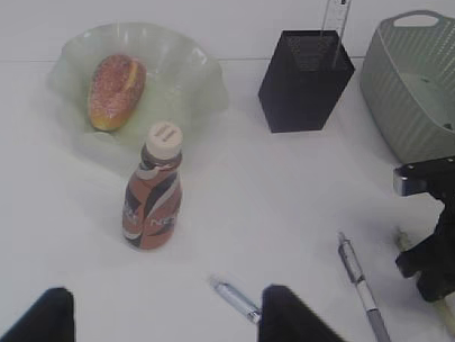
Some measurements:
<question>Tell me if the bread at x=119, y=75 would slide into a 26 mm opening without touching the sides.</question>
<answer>no</answer>
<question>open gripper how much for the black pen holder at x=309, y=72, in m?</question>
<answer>0.093 m</answer>
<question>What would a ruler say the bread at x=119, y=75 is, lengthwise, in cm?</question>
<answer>9.5 cm</answer>
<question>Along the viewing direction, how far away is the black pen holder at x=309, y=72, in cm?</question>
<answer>63.1 cm</answer>
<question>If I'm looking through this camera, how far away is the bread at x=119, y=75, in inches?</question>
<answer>26.0 in</answer>
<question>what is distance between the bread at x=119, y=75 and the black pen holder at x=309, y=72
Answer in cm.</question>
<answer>22.0 cm</answer>
